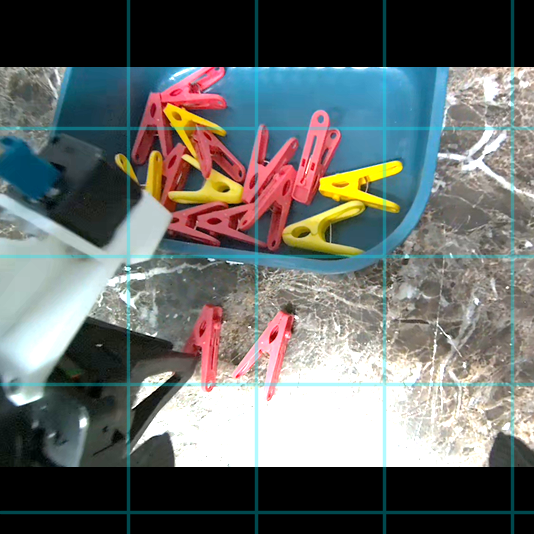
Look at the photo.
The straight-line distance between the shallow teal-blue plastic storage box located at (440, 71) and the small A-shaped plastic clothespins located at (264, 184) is 130mm.
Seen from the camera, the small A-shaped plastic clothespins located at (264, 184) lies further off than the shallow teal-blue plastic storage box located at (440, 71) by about 93mm.
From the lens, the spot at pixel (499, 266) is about 175mm away.
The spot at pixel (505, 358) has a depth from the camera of 168mm.
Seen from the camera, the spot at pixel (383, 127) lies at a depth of 213mm.
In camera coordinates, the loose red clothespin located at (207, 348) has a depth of 238mm.
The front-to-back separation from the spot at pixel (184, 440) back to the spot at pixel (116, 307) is 42mm.
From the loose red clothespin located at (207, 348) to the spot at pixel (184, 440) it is 67mm.
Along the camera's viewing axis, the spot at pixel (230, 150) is 262mm out.
